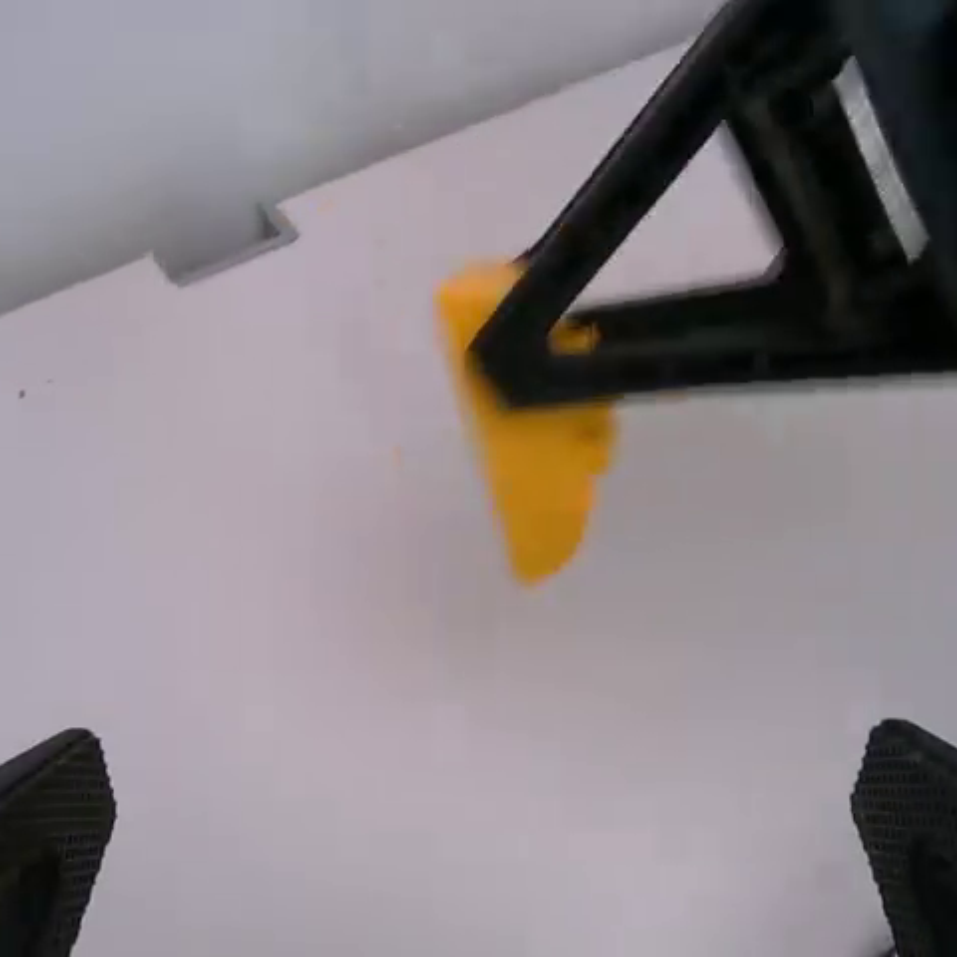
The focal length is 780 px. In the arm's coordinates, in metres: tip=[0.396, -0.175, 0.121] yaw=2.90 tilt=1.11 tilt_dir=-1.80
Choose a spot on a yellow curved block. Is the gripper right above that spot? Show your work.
Yellow curved block: at (547, 457)
Going straight down, the gripper lands at: (493, 938)
Error right in the picture ≈ 0.012 m
Error up in the picture ≈ 0.068 m
Picture right, in the arm's axes = (cos(yaw), sin(yaw)) = (cos(2.90), sin(2.90)) = (-0.971, 0.239)
Picture up, in the arm's axes = (-sin(yaw), cos(yaw)) = (-0.239, -0.971)
Move = error right × picture right + error up × picture up = 0.012 × (-0.971, 0.239) + 0.068 × (-0.239, -0.971) = (-0.028, -0.063) m
Goal = tip + move = (0.396, -0.175) + (-0.028, -0.063) = (0.368, -0.238) m
Length of the move = √((-0.028)² + (-0.063)²) = 0.069 m
Lined up (within 0.02 m)? 0.069 ≥ 0.02, so no
